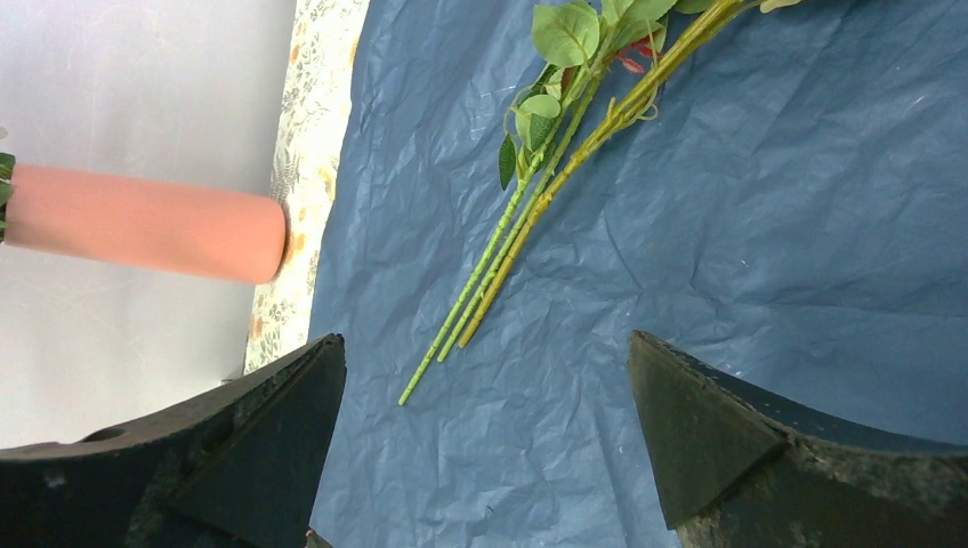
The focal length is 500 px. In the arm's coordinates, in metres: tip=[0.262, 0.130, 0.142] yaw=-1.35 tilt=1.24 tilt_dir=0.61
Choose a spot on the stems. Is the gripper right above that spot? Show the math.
Stems: pixel (493, 273)
Spot straight below the gripper: (693, 351)
Gap right in the image ~ -0.129 m
Gap up in the image ~ 0.056 m
Image right, in the arm's axes = (cos(yaw), sin(yaw)) = (cos(-1.35), sin(-1.35)) = (0.219, -0.976)
Image up, in the arm's axes = (-sin(yaw), cos(yaw)) = (0.976, 0.219)
Move = gap right * image right + gap up * image up = -0.129 * (0.219, -0.976) + 0.056 * (0.976, 0.219) = (0.026, 0.138) m
Target = tip + move = (0.262, 0.130) + (0.026, 0.138) = (0.288, 0.268) m
Length of the move = sqrt(0.026**2 + 0.138**2) = 0.140 m
Lined up (within 0.02 m)? 0.140 >= 0.02, so no
